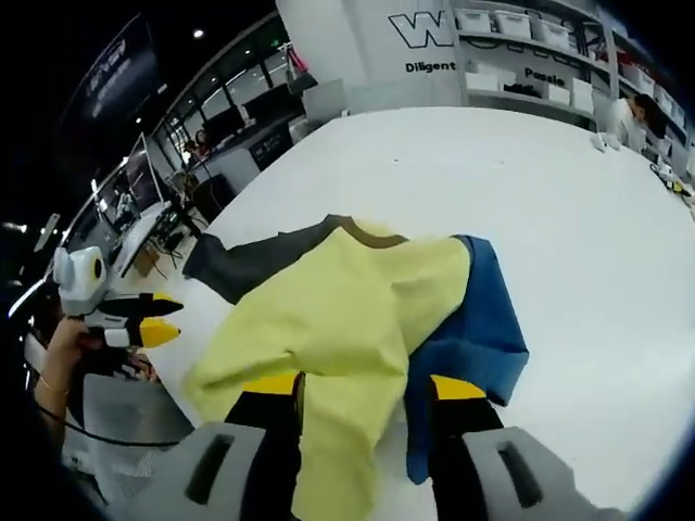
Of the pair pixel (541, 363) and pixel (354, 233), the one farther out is pixel (354, 233).
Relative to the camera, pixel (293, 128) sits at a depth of 1.832 meters.
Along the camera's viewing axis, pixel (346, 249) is 0.301 meters out.
